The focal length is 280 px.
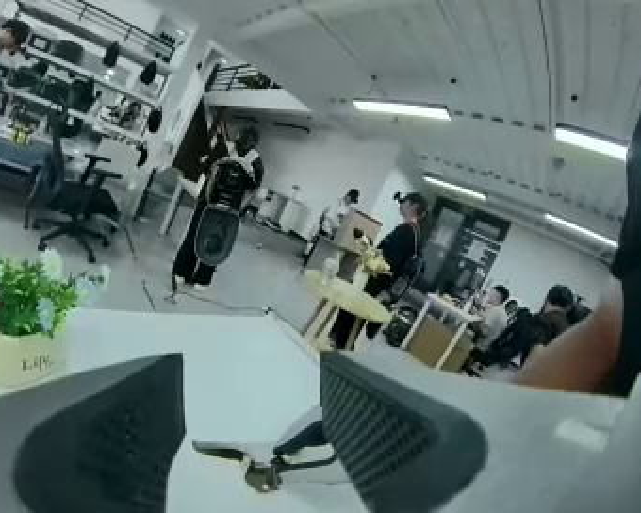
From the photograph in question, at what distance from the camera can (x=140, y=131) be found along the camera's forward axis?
2568 mm

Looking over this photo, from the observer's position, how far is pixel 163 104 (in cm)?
267.9

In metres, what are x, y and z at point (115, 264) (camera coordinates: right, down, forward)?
(-1.601, 0.114, 1.899)

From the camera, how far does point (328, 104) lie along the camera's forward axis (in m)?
4.28

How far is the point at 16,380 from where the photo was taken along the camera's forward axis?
210 millimetres

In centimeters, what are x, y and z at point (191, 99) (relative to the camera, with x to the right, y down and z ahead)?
(-231.9, -294.0, 440.9)

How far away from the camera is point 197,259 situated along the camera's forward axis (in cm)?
224.6

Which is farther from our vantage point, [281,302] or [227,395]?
[281,302]

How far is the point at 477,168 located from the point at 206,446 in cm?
519.3

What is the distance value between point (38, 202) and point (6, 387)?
2093 mm

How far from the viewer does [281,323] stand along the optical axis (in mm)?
822

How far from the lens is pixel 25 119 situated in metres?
1.85

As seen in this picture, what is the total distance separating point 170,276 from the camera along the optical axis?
2.28 metres

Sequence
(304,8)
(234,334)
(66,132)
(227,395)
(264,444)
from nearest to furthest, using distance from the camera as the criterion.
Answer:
(264,444) < (227,395) < (234,334) < (304,8) < (66,132)

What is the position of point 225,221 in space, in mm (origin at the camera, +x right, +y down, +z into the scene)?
(-710, -256, 2047)

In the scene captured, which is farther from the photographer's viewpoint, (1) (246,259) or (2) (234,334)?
(1) (246,259)

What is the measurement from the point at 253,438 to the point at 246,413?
0.05 meters

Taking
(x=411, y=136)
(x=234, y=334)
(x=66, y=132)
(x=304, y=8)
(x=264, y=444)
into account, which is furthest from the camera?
(x=411, y=136)

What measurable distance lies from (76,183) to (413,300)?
17.779ft

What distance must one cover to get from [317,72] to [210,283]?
3.12m

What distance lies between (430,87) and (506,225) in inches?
116.51

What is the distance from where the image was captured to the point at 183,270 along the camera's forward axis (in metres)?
2.24
